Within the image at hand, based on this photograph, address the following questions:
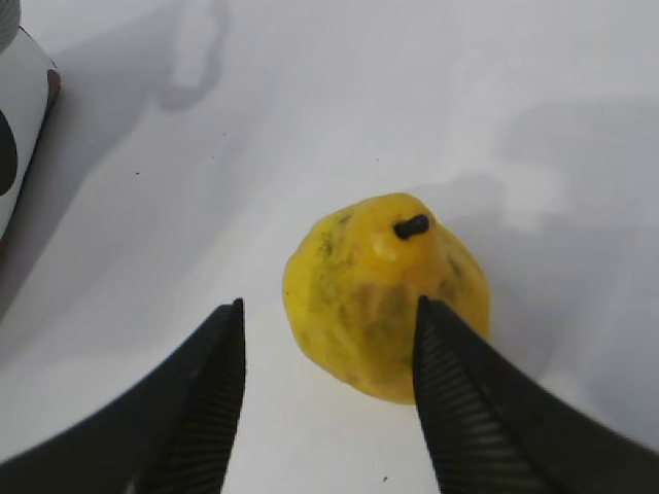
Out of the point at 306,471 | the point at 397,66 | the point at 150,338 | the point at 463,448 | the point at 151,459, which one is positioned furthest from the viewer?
the point at 397,66

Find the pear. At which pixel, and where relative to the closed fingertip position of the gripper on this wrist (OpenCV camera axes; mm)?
(386, 298), offset (17, -5, 23)

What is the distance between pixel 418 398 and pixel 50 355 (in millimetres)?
204

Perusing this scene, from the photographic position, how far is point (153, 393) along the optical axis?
7.9cm

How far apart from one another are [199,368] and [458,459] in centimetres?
4.7

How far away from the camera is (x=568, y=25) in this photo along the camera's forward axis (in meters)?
0.294

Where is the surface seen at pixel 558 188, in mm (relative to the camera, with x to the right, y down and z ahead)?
(104, -18, 233)

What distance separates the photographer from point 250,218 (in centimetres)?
26.4

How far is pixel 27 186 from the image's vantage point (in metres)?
0.320

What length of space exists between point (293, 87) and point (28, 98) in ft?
0.545

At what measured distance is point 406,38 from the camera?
0.323 metres

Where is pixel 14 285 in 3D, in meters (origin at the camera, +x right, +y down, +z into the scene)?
(-0.171, 0.031, 0.275)

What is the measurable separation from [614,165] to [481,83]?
86mm

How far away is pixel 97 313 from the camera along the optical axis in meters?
0.254

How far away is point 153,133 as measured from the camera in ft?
1.053

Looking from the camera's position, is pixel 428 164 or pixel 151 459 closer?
pixel 151 459

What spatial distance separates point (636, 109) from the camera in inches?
9.78

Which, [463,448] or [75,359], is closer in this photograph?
[463,448]
